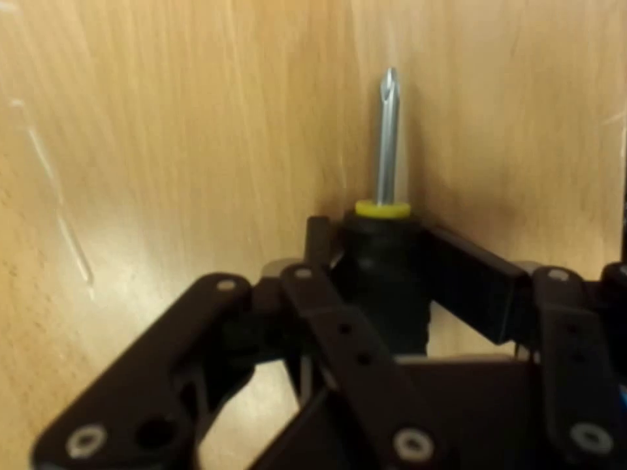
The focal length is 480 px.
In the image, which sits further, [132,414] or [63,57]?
[63,57]

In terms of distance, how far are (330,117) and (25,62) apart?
10.9 centimetres

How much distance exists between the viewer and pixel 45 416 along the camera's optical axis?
22.3 centimetres

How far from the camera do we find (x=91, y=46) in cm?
16.1

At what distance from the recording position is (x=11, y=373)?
0.707ft

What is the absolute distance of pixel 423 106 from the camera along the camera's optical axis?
5.97 inches

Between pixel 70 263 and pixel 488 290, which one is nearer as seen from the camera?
pixel 488 290

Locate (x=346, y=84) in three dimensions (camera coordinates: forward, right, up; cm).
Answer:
(15.3, 1.1, 4.8)

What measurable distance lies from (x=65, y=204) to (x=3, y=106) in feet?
0.133

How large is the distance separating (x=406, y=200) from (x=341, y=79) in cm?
4.6

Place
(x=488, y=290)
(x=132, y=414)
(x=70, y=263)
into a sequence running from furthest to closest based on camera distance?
(x=70, y=263) → (x=488, y=290) → (x=132, y=414)

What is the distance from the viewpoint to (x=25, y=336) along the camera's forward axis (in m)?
0.207

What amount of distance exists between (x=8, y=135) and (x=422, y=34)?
15.2 centimetres

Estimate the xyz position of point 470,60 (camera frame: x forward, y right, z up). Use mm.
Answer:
(145, 48, 53)

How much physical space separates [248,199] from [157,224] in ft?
0.124

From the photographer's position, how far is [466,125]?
0.497 ft

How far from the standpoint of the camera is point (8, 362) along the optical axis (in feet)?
0.701

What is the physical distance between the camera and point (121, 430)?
8.0 centimetres

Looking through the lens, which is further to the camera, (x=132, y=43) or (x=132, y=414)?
(x=132, y=43)

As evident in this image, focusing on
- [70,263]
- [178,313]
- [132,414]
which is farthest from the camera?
[70,263]

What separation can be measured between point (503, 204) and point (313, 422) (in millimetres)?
107

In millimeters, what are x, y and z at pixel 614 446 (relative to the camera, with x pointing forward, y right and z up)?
(69, 43, -30)

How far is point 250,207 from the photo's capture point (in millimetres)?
172
